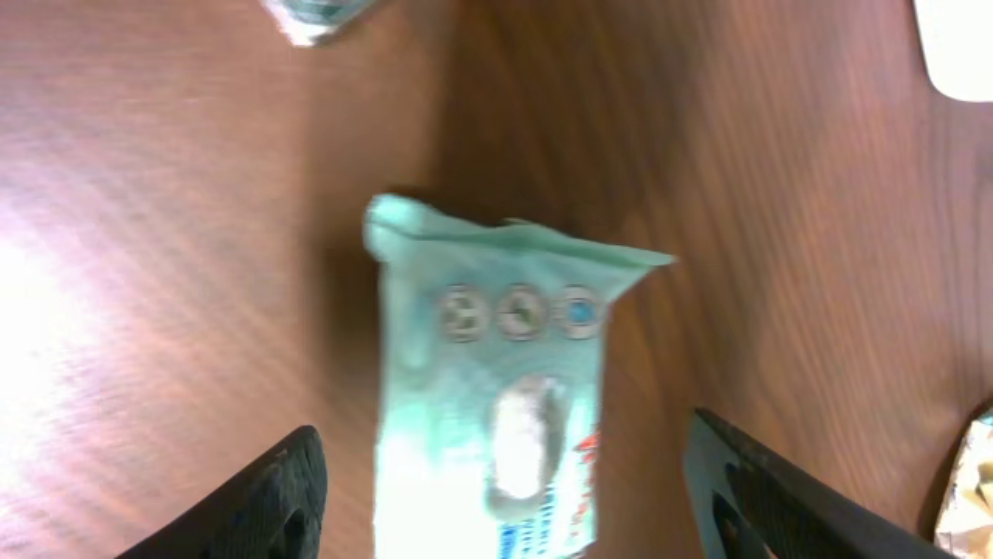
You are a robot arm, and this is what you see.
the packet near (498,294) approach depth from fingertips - 4.4 cm
